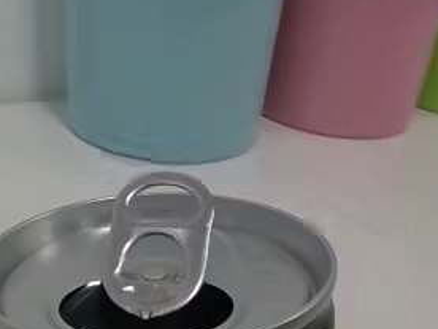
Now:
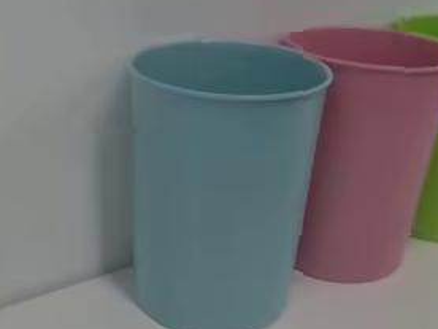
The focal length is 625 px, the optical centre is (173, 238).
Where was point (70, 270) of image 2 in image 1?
out of view
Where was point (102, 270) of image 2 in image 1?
[35, 95]
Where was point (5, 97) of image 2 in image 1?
out of view
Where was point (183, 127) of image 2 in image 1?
out of view
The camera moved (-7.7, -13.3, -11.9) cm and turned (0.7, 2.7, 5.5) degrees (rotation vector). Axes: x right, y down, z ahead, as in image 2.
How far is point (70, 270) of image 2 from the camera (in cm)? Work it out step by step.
Same point in image 1: out of view, so can't triangulate
Depth ~ 61.3 cm
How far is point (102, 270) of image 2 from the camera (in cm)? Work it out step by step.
Same point in image 1: (35, 95)
Lens distortion: small
With the camera's turn undone = (35, 95) rotated by (-0.7, -2.7, -5.5) degrees = (-9, 117)
Parallax in y = 117 - 270 = -153 px
Pixels from centre = 117 - 238 = -121 px
Depth = (focal length * move down - pixels from centre * move ahead) / parallax = (625 * (-13.3) - (-121) * (-11.9)) / (-153) = (-8312.5 - 1439.9) / (-153) = -9752.4 / (-153) = 63.7 cm
